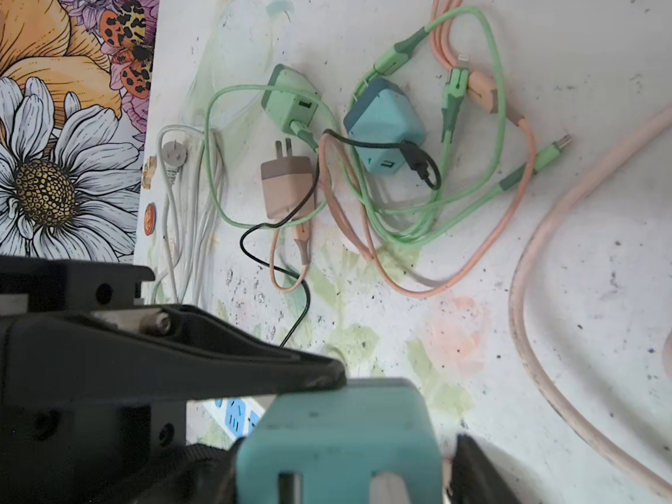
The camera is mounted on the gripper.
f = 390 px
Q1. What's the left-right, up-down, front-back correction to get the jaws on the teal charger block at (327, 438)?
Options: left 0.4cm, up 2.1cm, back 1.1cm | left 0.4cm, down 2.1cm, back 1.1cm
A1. left 0.4cm, up 2.1cm, back 1.1cm

